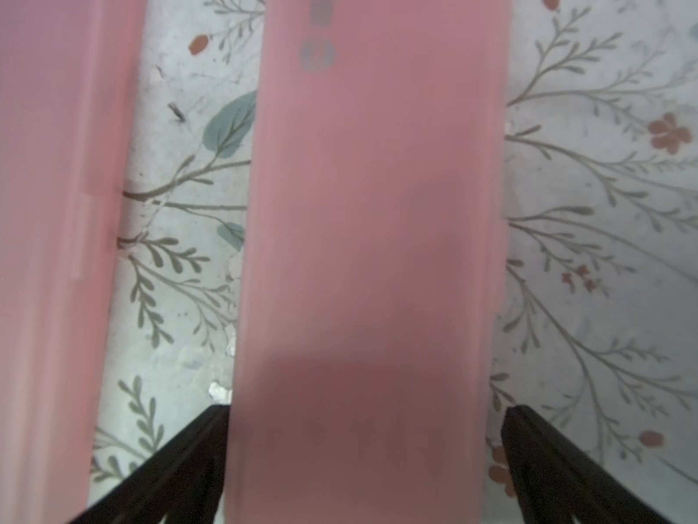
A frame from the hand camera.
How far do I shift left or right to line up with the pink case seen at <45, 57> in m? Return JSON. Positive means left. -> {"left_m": 0.124}
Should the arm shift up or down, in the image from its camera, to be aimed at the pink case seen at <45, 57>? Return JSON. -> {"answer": "up"}
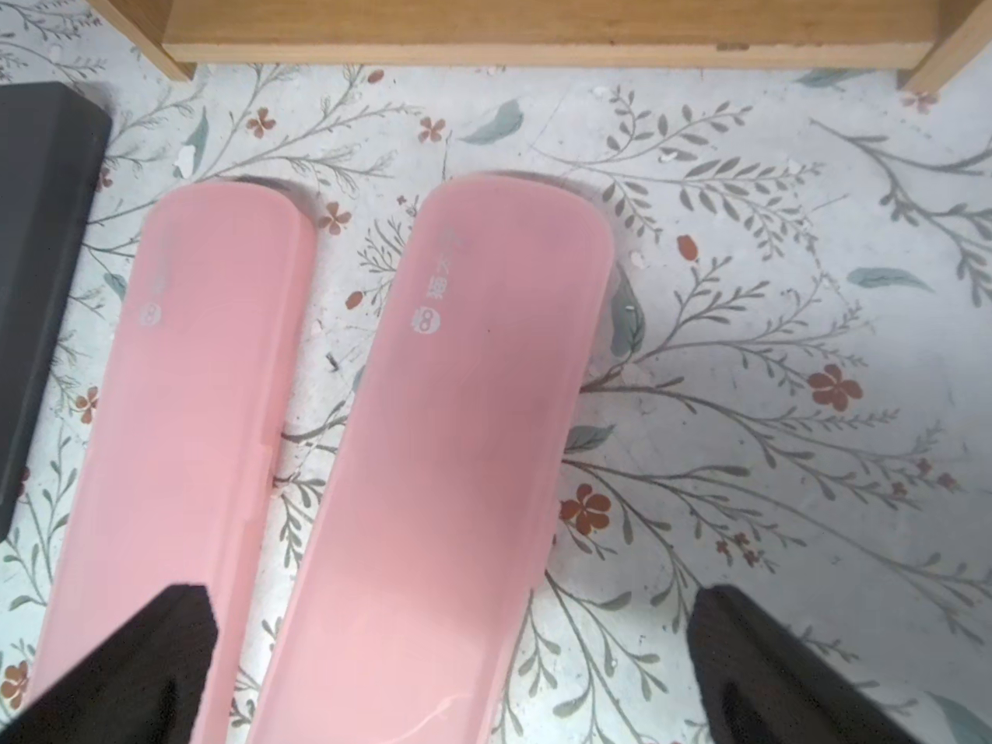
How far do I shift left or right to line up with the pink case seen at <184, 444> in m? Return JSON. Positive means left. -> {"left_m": 0.105}
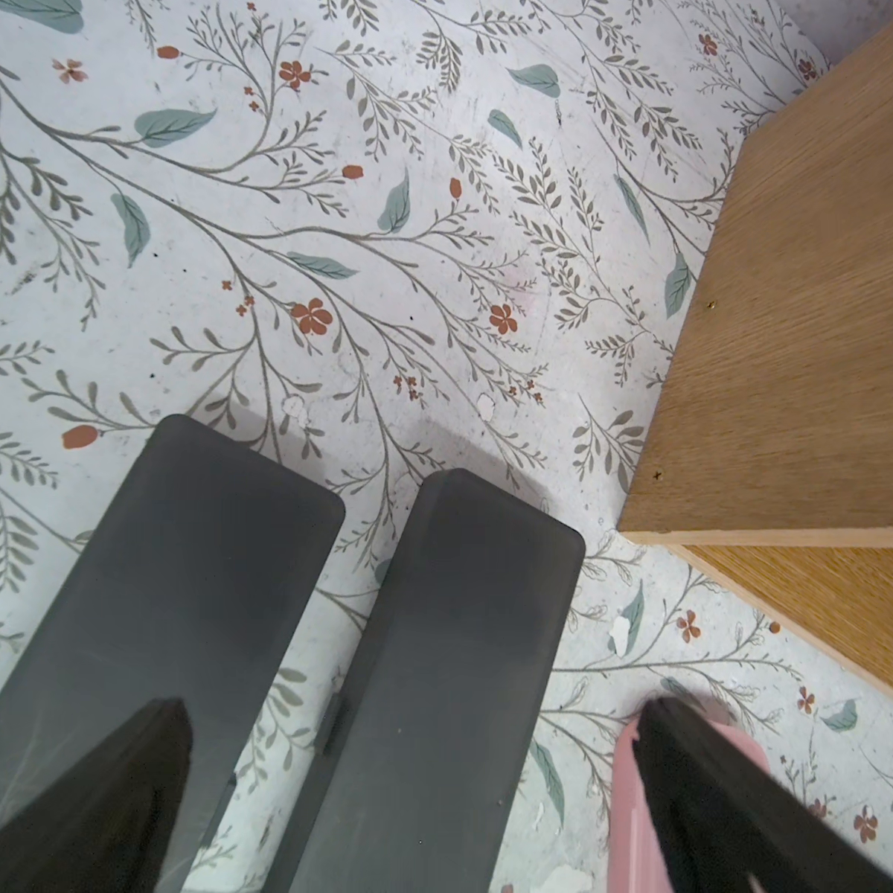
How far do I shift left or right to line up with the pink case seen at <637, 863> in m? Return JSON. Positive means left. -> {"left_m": -0.086}
